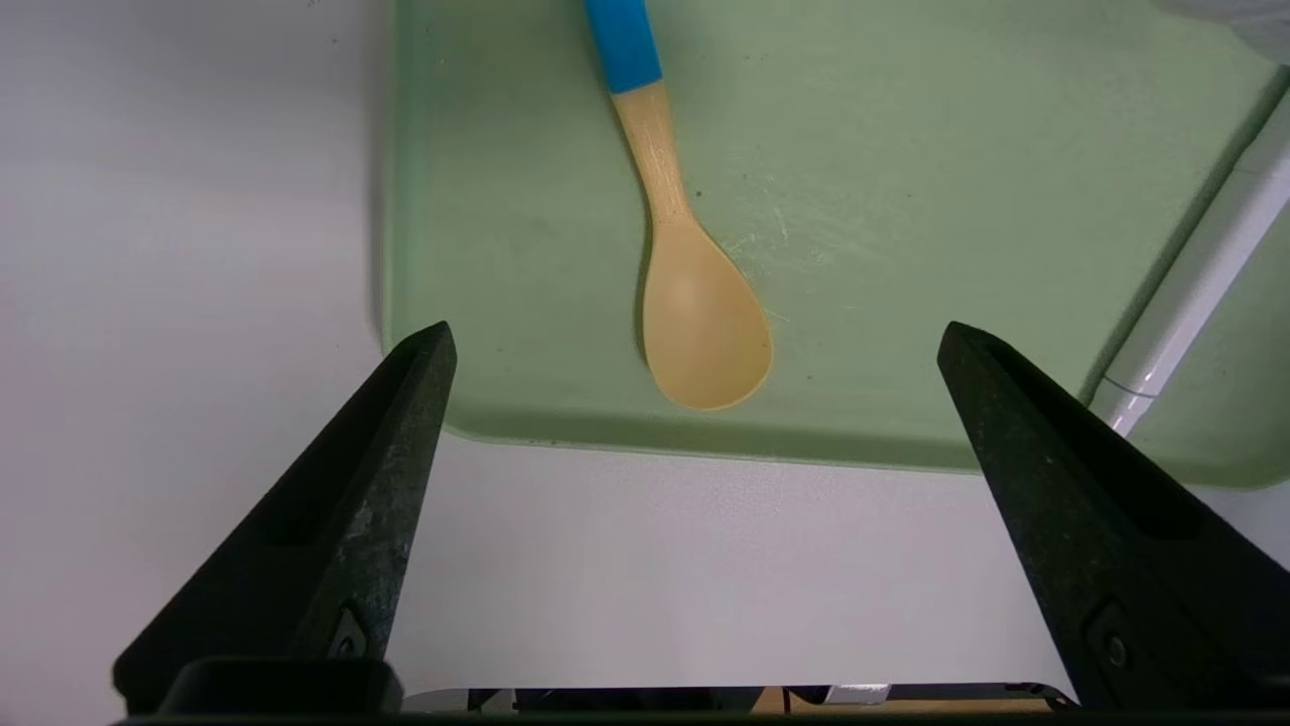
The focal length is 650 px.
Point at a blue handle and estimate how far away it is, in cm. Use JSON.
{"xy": [633, 77], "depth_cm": 16.9}
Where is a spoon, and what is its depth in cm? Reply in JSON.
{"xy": [710, 351], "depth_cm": 21.8}
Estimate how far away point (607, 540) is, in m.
0.26
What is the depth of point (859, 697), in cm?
33.1
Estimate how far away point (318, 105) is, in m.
0.17
